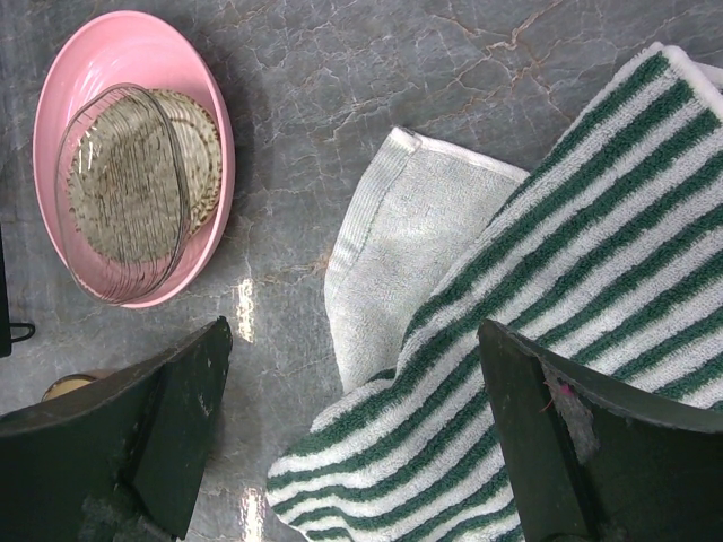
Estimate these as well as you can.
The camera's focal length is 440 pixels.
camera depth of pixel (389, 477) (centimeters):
19.8
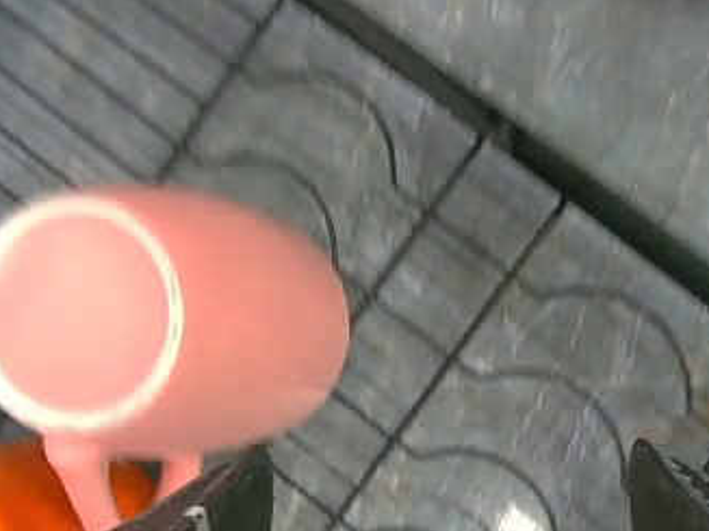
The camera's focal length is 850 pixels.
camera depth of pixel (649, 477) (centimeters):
12.5
